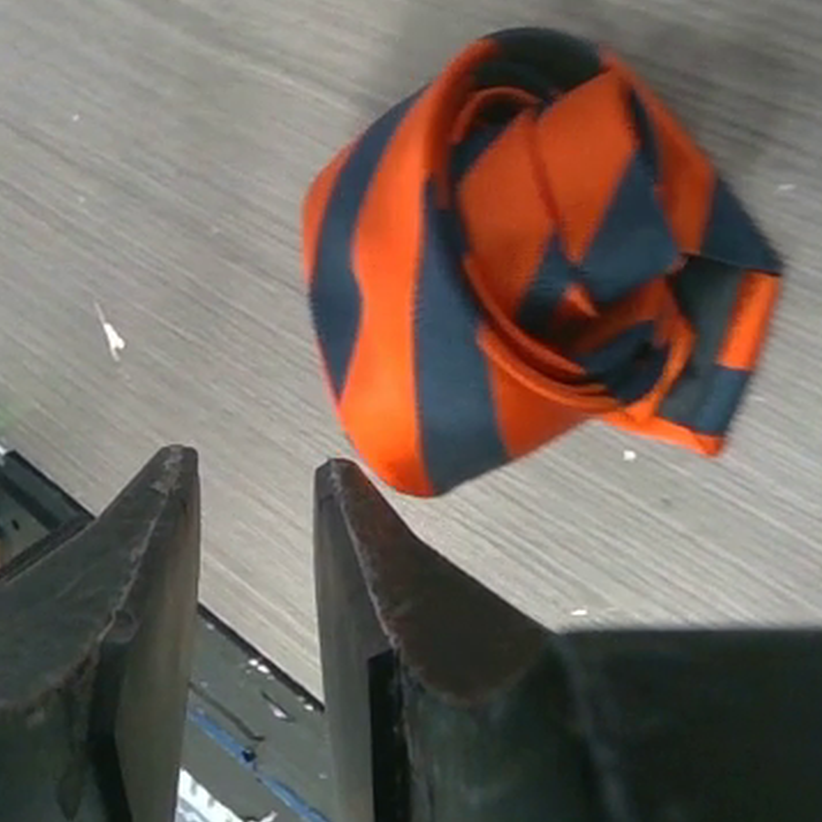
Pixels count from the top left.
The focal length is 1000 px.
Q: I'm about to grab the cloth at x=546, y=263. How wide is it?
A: 9.5 cm wide.
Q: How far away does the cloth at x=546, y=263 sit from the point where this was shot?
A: Somewhere near 18.2 cm.
